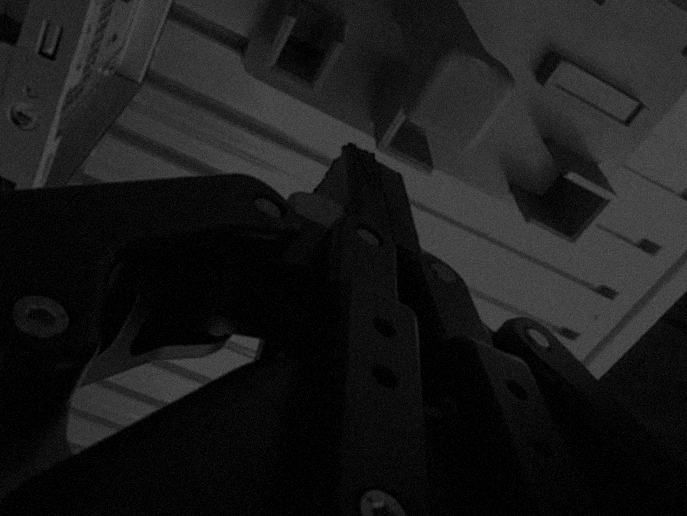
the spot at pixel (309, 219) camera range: 13.3 cm.
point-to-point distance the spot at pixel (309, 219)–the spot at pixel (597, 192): 26.1 cm.
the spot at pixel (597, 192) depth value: 35.3 cm.
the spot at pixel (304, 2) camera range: 33.6 cm.
